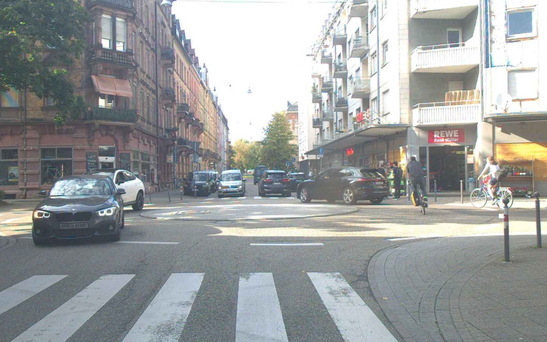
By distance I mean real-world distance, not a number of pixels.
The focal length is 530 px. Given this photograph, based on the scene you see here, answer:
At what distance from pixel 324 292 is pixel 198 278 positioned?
1865 mm

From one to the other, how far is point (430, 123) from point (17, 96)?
2436 cm

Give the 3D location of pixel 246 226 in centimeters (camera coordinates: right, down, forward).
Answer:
(-70, 141, 1395)

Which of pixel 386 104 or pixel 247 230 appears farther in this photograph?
pixel 386 104

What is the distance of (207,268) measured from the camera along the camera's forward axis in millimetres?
8108

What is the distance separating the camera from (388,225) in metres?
13.8

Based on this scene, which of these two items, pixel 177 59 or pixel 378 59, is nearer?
pixel 378 59

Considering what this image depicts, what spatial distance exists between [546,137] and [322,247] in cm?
1872

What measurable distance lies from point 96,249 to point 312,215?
7.49 metres

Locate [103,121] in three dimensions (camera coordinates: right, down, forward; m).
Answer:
(-10.36, -2.87, 32.35)

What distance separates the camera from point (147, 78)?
4100 cm

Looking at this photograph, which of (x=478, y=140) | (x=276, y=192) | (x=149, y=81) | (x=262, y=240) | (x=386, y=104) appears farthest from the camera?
(x=149, y=81)

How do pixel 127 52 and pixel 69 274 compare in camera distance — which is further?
pixel 127 52

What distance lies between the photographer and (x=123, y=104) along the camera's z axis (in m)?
34.4

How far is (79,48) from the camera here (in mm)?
27523

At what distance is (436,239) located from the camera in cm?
1132

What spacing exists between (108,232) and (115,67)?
79.7 ft

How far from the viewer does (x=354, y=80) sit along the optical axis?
4020cm

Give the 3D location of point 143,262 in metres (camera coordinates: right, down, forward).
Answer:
(-2.16, 1.45, 8.78)

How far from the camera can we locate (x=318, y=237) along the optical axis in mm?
11789

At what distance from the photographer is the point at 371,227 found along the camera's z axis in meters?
13.5

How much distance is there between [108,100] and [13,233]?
2103cm

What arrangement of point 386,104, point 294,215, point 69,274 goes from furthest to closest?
point 386,104 → point 294,215 → point 69,274
